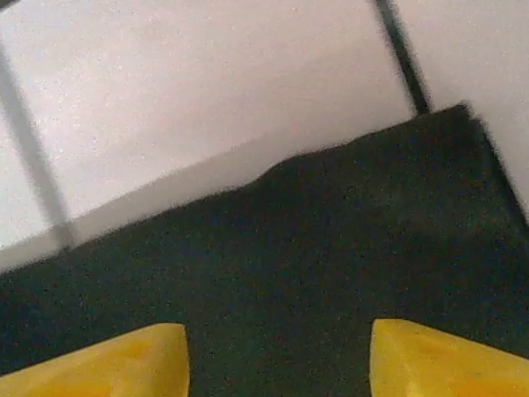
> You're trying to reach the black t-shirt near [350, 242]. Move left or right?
Confirmed: right.
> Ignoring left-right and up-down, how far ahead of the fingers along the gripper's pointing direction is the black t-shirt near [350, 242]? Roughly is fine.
The black t-shirt near [350, 242]: 3 centimeters.
